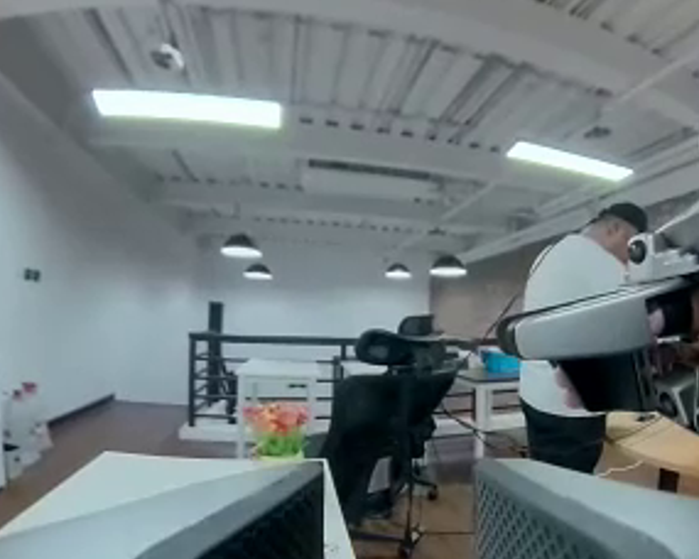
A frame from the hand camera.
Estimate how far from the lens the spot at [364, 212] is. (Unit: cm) 515.9 cm
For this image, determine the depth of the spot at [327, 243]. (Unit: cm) 552.4 cm
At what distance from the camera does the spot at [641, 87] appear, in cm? 185.1 cm
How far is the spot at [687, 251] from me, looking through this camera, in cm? 16.2 cm
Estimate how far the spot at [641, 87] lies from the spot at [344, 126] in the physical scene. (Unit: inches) 103.0 in
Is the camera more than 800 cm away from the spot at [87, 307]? No
